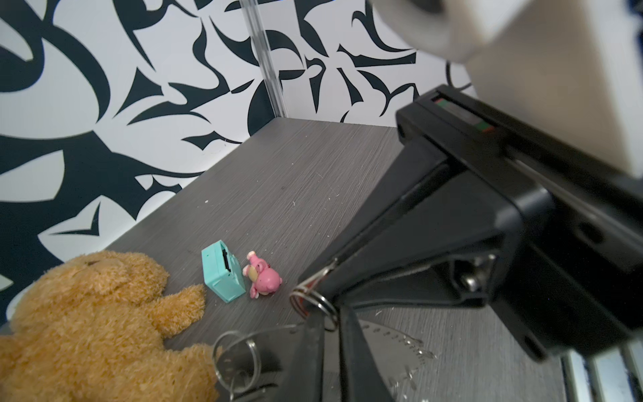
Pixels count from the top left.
The distance from the camera to the surface at (377,238) is 8.3 cm.
The depth of the surface at (340,155) is 55.1 cm.
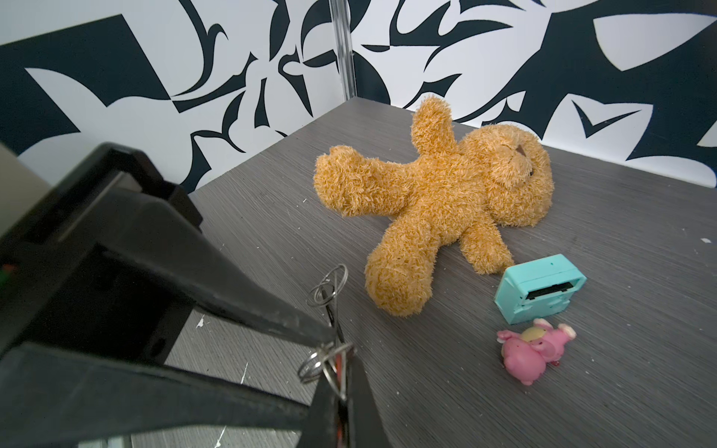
The distance from the camera to the surface at (195,275) is 8.0 cm.
The depth of the surface at (303,328) is 8.7 cm.
